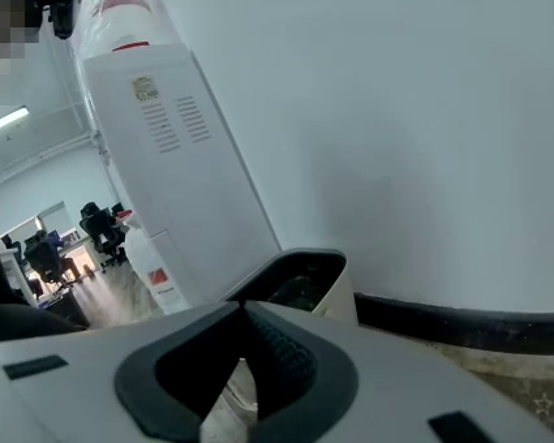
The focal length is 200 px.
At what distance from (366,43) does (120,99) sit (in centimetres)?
44.8

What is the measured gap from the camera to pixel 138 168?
31.6cm

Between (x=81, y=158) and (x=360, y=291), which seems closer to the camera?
(x=360, y=291)

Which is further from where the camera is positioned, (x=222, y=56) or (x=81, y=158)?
(x=81, y=158)

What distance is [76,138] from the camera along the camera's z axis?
2.762 m

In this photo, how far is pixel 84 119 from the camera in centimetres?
262.2

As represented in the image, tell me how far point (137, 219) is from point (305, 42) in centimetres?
43.0

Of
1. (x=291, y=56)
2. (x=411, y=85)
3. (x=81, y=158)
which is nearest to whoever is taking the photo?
(x=411, y=85)

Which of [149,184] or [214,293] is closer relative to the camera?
[149,184]

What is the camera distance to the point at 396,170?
254 millimetres

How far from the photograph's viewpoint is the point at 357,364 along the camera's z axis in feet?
0.185

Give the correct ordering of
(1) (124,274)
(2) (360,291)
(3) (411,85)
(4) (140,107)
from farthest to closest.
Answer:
(1) (124,274) → (2) (360,291) → (4) (140,107) → (3) (411,85)

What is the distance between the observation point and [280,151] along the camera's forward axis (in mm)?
383

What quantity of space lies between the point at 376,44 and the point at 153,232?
1.535ft

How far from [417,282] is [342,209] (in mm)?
188

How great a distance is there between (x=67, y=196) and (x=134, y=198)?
500.8 cm

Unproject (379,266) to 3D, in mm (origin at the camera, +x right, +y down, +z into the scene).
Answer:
(194, 85, 353)

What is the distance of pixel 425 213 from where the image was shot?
0.831 ft

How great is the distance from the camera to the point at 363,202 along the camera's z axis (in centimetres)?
31.8

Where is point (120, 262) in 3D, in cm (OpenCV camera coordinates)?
(-273.5, 78.1, 279.6)

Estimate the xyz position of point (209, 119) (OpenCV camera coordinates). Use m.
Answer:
(-0.157, -0.245, 0.412)

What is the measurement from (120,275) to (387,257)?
3325mm

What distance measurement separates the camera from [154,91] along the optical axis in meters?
0.325
